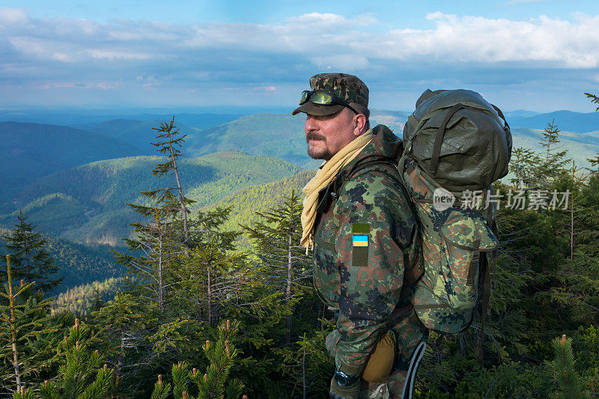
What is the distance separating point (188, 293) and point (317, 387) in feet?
16.5

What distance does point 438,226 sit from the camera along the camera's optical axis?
9.06ft

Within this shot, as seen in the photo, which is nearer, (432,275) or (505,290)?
(432,275)

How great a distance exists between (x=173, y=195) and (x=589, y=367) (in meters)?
17.1

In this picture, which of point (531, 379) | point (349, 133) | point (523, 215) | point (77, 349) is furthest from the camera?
point (523, 215)

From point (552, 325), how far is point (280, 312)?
1188cm

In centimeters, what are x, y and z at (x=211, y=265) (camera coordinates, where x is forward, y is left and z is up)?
(913, 243, -182)

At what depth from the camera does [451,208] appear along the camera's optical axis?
2.67 metres

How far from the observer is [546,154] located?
32438 mm

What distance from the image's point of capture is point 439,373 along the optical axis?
8492mm

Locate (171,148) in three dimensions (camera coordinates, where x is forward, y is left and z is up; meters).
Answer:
(16.69, 6.49, 2.57)

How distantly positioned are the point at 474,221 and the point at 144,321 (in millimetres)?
7800

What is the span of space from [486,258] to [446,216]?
0.73 meters

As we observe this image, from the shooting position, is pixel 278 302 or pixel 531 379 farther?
pixel 278 302

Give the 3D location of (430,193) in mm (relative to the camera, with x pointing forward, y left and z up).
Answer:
(2730, -1087, 50)

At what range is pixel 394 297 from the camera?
2.68 meters

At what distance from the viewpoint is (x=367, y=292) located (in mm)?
2648

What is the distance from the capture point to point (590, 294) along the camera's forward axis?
13234 millimetres

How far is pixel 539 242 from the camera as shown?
13.9 m

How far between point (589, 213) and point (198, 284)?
14.3 m

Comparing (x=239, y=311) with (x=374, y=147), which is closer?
(x=374, y=147)

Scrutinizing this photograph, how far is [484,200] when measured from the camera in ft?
8.61

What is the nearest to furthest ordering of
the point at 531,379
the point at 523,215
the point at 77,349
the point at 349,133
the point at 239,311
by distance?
the point at 77,349 < the point at 349,133 < the point at 531,379 < the point at 239,311 < the point at 523,215
